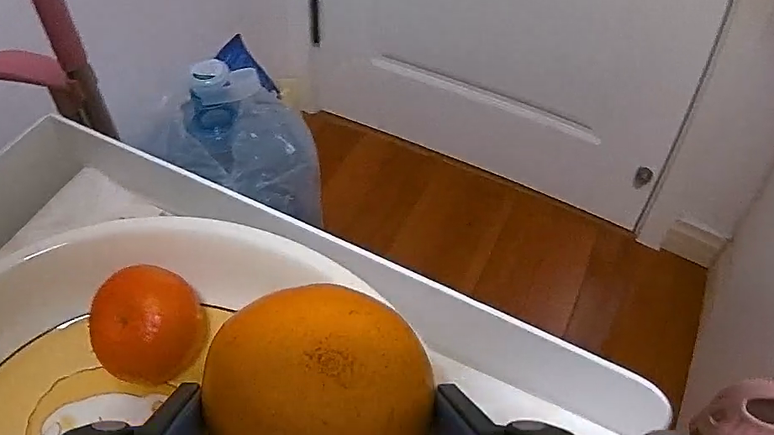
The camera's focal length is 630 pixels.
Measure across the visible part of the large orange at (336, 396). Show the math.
Physical size: about 4.9 cm
Edges: (202, 396), (433, 396)
Size in pixels = 433 - 202 = 231 px
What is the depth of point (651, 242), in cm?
116.9
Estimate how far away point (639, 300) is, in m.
1.102
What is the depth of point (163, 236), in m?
0.212
